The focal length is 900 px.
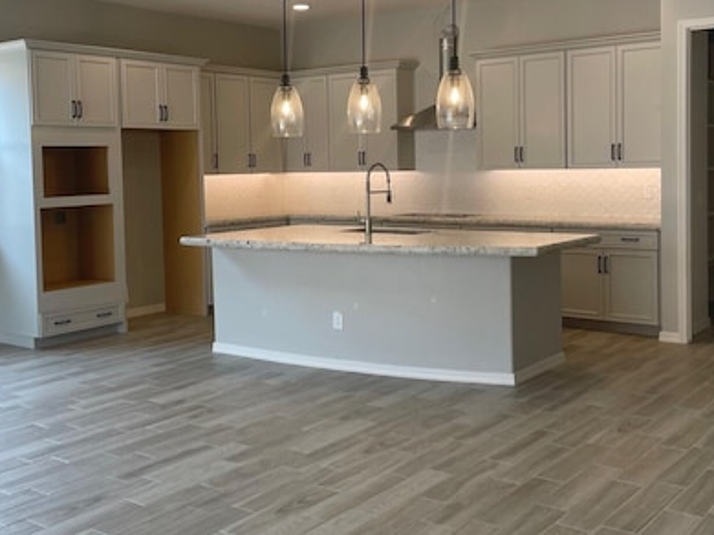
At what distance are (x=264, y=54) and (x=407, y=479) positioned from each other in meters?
6.52

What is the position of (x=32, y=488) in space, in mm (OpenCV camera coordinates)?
(-1445, 978, 4071)

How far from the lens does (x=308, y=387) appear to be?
18.8 feet

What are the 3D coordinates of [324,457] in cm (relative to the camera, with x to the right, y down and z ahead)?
(-15, 91, 440)

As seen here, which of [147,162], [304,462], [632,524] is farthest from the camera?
[147,162]

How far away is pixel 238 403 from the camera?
5386 millimetres

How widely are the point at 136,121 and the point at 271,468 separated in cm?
433

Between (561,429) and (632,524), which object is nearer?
(632,524)

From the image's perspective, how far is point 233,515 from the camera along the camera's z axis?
146 inches

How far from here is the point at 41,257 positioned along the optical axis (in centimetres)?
724

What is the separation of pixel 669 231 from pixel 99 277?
4.66m

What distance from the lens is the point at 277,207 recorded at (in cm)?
976

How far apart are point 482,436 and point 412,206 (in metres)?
4.51

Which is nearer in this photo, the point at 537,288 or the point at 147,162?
the point at 537,288

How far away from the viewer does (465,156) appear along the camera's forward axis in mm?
8535

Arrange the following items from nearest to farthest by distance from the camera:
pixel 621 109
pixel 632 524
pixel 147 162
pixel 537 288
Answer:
pixel 632 524
pixel 537 288
pixel 621 109
pixel 147 162

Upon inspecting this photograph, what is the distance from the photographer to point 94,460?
14.5 feet

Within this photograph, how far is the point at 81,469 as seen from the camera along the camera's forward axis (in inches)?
169

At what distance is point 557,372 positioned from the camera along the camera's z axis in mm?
5967

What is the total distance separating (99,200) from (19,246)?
29.4 inches

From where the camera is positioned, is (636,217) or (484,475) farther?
(636,217)

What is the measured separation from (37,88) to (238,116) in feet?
7.85

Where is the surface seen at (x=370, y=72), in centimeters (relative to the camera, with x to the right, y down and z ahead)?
(13, -192, 876)
